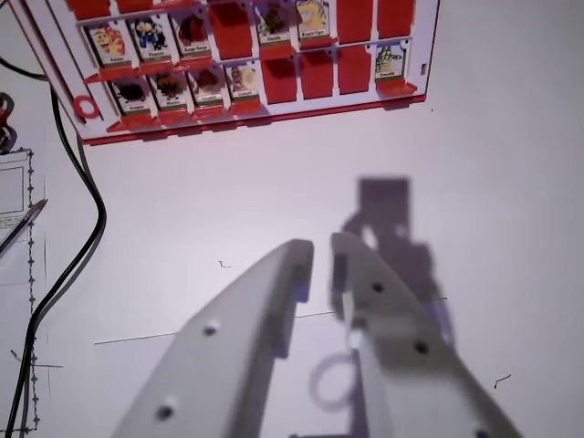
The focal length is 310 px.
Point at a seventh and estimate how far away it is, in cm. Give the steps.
Location: (353, 69)
Endpoints: (338, 70), (370, 70)
Apparent size = 370 - 338 = 32 px
Actual size: about 2.7 cm
Depth = focal length * actual size / apparent size = 310 * 2.7 / 32 = 26.2 cm
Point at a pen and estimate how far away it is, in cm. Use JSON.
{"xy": [22, 225], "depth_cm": 27.8}
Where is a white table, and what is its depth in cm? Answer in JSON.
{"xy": [511, 182], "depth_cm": 28.1}
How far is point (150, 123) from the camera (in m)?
0.27
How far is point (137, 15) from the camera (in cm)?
22.8
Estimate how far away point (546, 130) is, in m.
0.29
